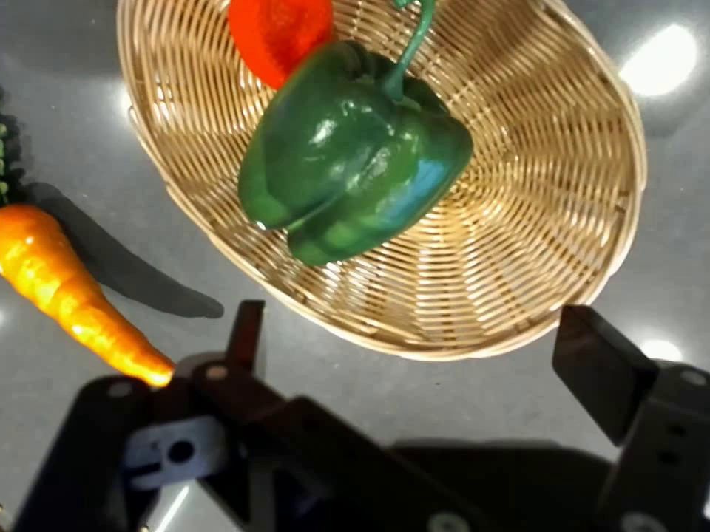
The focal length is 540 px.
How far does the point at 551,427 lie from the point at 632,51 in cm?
20.6

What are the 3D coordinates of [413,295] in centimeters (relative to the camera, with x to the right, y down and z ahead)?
(2.8, 1.4, 26.8)

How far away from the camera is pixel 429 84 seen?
23.2cm

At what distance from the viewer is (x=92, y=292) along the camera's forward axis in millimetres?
273

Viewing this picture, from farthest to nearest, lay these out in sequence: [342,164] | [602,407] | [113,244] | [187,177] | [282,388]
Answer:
[282,388] > [113,244] > [187,177] > [342,164] > [602,407]

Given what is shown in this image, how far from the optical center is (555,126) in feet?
0.77

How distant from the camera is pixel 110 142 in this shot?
0.29 meters

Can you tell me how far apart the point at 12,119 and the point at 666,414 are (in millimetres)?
326

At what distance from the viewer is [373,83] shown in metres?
0.20

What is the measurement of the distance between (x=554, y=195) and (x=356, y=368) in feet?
0.49

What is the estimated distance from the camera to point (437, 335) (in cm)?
25.5

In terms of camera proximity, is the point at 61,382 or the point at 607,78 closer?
the point at 607,78

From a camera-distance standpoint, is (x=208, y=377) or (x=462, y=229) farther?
(x=462, y=229)

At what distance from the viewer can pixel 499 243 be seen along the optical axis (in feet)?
0.88

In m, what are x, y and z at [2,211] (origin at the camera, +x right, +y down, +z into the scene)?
(-0.186, -0.029, 0.274)

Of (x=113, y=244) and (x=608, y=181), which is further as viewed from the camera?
(x=113, y=244)

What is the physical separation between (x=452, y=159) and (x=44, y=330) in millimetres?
276

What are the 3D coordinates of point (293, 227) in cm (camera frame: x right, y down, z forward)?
(-2.5, -1.6, 21.7)

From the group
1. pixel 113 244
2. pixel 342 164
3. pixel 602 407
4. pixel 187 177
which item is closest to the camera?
pixel 602 407

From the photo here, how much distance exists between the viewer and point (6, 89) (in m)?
0.28

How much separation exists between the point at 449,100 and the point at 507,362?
5.96 inches

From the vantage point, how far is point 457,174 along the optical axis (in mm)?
208

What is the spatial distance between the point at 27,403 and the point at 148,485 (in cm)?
30.2
